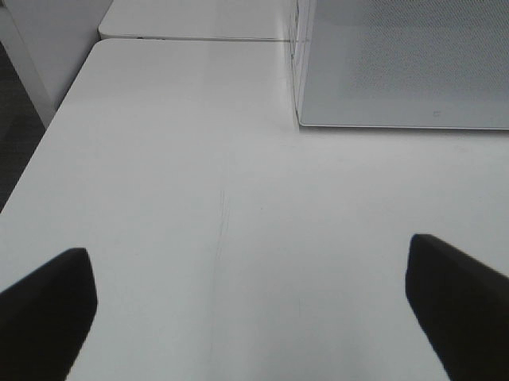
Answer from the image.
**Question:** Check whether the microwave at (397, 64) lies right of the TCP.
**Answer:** Yes.

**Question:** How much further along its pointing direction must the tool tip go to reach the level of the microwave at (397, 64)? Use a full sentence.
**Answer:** In the gripper's forward direction, the gap from the tips to the microwave at (397, 64) measures 371 millimeters.

